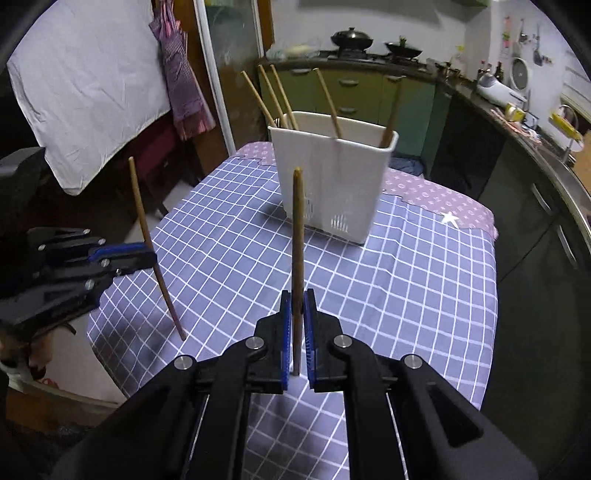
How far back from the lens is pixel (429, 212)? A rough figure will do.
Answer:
I'd estimate 14 inches.
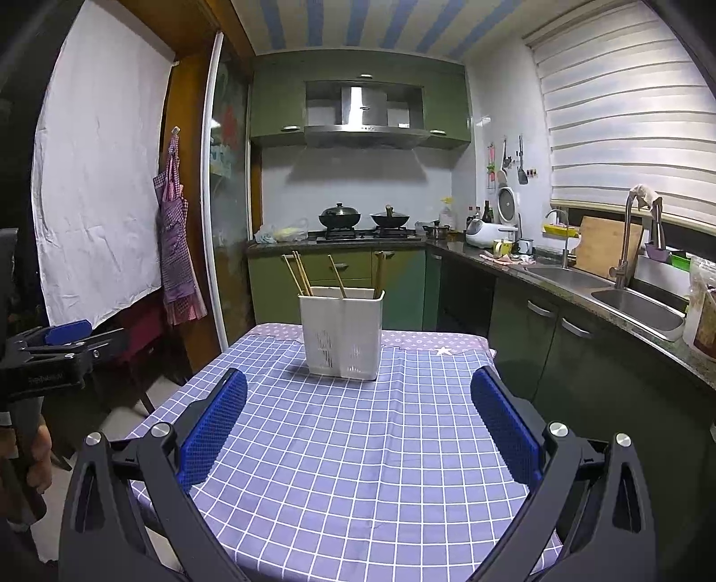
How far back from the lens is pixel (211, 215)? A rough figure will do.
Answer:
I'd estimate 50 inches.
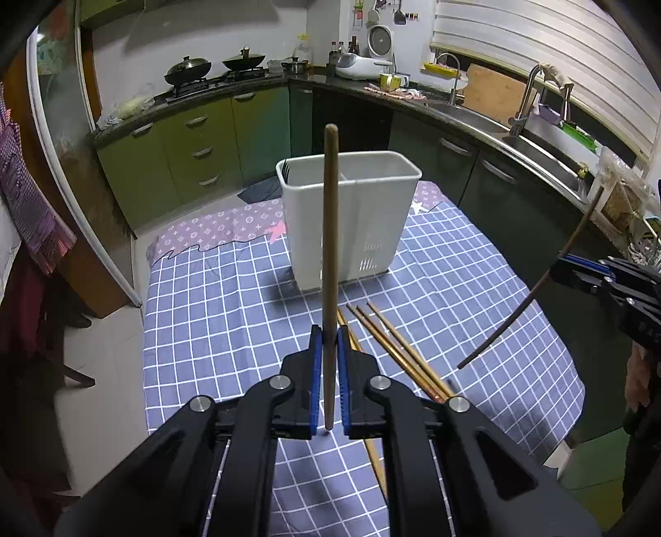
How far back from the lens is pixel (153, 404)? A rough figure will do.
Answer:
I'd estimate 9 inches.
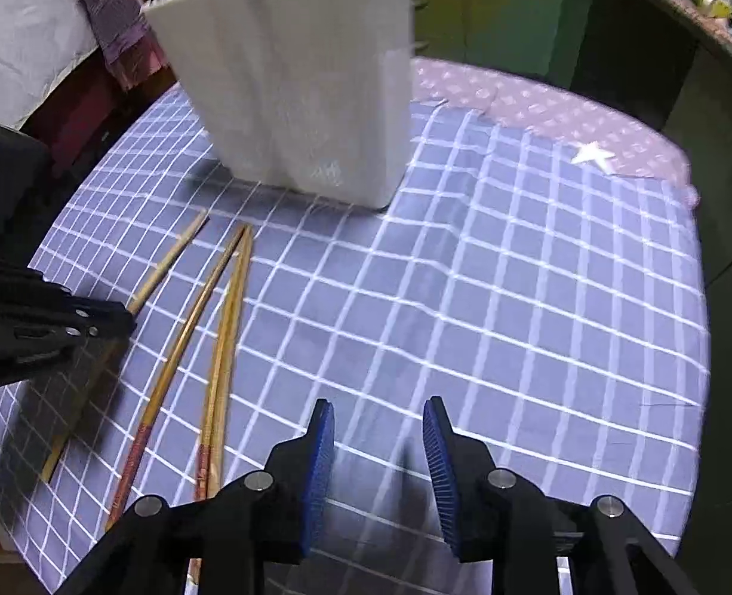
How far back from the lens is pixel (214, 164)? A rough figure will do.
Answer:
I'd estimate 11 inches.
